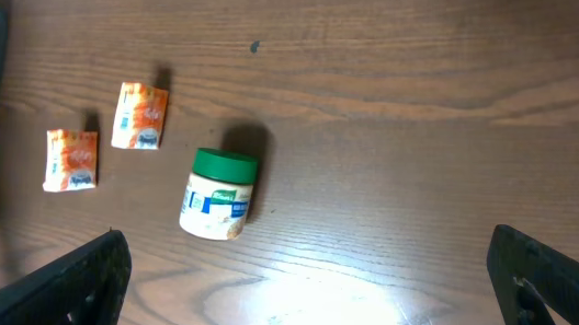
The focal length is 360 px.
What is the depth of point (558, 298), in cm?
6.8
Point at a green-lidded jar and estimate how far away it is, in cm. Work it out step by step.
Position in the image: (224, 171)
Opposite edges: (186, 187), (248, 202)
Size in the image = sqrt((248 - 186)^2 + (202 - 187)^2) = 64 px
Actual size ≈ 6.3 cm
Distance from the camera = focal length * actual size / size in the image = 360 * 6.3 / 64 = 35.4 cm
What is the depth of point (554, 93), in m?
0.328
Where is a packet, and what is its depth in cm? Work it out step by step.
Position in the image: (138, 120)
Opposite edges: (134, 148), (145, 85)
Size in the image = sqrt((145 - 134)^2 + (148 - 85)^2) = 64 px
Actual size ≈ 7.3 cm
Distance from the camera = focal length * actual size / size in the image = 360 * 7.3 / 64 = 41.1 cm
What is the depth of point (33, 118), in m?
0.507
